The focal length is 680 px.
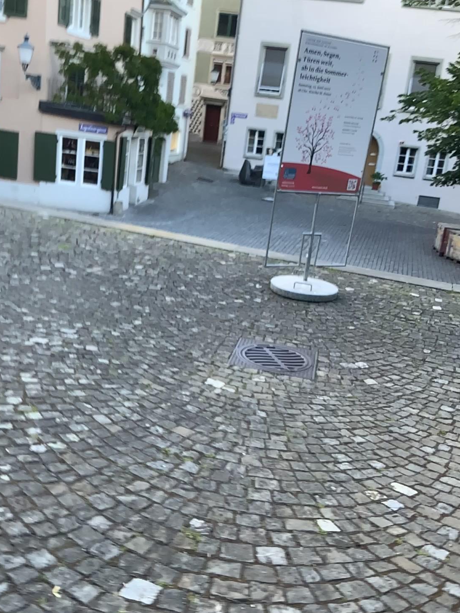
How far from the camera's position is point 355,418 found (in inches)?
144

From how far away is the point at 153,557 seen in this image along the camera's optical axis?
2158mm

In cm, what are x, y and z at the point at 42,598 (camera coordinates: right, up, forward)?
(-52, -81, 188)

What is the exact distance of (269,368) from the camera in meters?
4.31

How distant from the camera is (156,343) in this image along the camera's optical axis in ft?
14.6

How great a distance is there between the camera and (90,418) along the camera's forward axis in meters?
3.12

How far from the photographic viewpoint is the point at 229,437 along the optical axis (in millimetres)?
3184

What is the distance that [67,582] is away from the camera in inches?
77.3

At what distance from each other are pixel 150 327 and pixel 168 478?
7.07 ft

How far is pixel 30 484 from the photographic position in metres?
2.45

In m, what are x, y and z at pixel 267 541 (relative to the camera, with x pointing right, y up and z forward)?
(0.13, -0.80, 2.34)

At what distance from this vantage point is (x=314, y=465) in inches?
118

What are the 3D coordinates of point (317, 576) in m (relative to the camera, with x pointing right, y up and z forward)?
(0.28, -0.86, 2.18)
